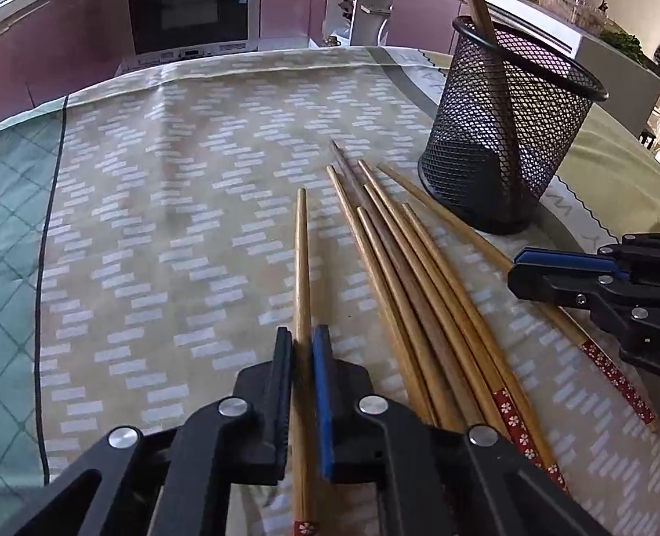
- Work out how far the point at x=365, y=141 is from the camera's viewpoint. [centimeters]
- The camera is 22 centimeters from the point at x=365, y=141.
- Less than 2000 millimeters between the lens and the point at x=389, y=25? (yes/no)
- yes
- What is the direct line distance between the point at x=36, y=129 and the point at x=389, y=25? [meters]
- That's roughly 1.40 meters.
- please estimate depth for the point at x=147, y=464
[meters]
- It's about 0.06 meters away.
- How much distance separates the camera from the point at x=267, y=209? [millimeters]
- Depth: 176 millimeters.
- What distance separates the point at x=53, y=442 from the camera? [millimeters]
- It's roughly 91 millimeters from the lens.
